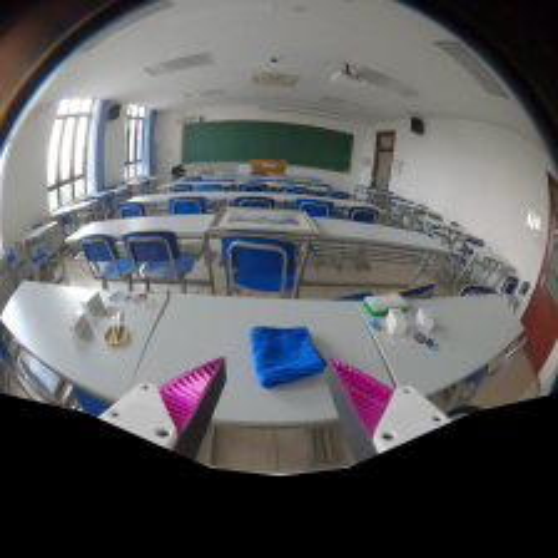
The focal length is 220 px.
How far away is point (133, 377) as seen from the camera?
372mm

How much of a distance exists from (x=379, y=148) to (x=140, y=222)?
22.871 ft

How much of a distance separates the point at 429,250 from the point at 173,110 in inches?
301.71

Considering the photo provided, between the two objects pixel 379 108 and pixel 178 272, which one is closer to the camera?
pixel 178 272

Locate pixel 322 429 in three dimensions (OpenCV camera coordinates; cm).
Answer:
(24.1, 84.4, 98.0)

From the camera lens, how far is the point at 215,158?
5788 mm

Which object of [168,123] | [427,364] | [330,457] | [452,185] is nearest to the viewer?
[427,364]

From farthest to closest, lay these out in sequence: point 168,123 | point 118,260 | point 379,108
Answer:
point 168,123 > point 379,108 > point 118,260

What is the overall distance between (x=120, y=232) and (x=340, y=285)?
1942mm

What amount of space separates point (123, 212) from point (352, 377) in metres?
2.494

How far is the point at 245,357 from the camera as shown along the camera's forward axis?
483 millimetres

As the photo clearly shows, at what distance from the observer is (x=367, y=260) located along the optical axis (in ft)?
9.385

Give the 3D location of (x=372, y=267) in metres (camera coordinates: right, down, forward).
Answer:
(1.243, -0.140, 2.730)

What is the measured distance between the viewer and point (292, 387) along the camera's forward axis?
0.423 meters

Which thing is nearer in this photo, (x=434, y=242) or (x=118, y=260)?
(x=118, y=260)

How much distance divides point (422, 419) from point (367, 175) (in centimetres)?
767.1

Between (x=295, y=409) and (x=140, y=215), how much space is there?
221.5cm

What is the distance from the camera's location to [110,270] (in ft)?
4.414

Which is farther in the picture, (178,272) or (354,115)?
(354,115)

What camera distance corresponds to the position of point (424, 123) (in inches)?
126.49

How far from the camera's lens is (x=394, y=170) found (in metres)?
4.912

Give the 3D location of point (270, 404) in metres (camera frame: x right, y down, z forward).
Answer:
(-0.018, 0.252, 0.382)

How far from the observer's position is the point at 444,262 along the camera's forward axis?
2979 mm
